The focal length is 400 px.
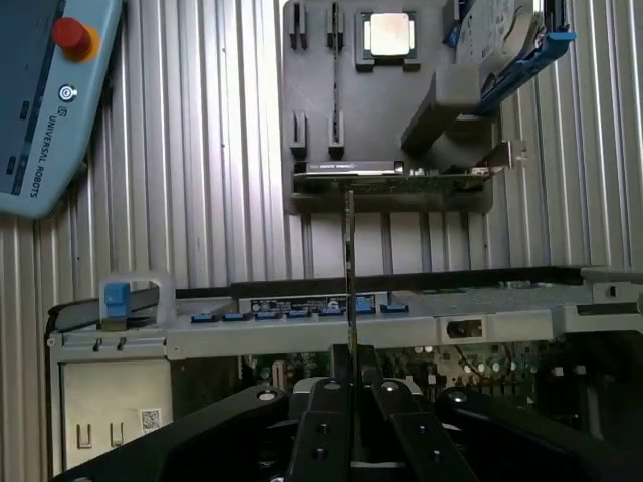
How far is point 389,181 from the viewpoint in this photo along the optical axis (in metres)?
0.328

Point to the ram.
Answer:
[350,261]

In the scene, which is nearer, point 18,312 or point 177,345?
point 177,345

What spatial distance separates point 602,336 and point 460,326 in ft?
0.672

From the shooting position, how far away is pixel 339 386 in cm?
11.3

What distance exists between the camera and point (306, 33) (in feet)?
1.291

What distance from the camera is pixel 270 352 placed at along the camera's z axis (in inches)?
9.01

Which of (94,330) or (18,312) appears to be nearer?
(94,330)

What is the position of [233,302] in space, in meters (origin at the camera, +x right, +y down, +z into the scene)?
(-0.083, 0.054, 0.375)

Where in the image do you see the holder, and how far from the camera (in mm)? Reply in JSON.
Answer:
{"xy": [387, 110], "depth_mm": 392}

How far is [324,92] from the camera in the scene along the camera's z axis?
1.292ft

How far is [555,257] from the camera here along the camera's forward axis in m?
0.394

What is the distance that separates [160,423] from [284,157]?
10.28 inches

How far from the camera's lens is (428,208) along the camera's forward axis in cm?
39.5

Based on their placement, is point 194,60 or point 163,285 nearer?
point 163,285

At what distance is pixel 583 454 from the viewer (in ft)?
0.254

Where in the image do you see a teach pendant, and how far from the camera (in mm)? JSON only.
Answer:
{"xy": [45, 110], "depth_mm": 373}

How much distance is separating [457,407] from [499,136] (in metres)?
0.369

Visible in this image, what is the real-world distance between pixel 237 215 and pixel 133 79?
0.591 feet

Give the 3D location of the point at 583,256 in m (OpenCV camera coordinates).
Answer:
(0.264, 0.011, 0.393)
